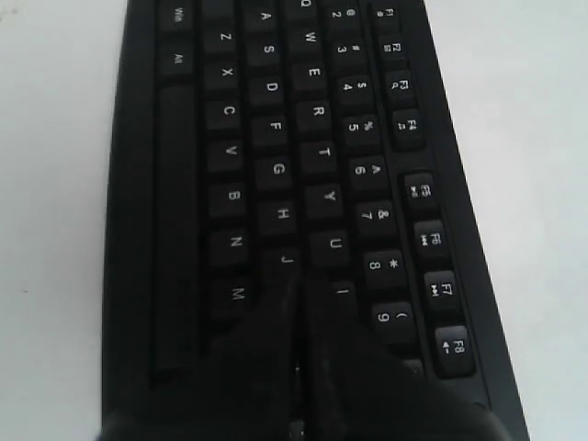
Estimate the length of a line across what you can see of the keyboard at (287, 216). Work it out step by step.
Physical span ≈ 14.2 cm
Edge pixels: (108, 213), (474, 220)
Span in the image = √((474 − 108)² + (220 − 213)²) = 366 px
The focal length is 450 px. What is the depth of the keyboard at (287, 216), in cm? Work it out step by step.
Distance = focal length × physical span / span in the image = 450 × 14.2 / 366 = 17.5 cm
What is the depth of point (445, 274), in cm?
16.2
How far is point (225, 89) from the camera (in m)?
0.191
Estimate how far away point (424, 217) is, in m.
0.171
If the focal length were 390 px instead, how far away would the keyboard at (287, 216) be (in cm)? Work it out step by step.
Distance = focal length × physical span / span in the image = 390 × 14.2 / 366 = 15.1 cm
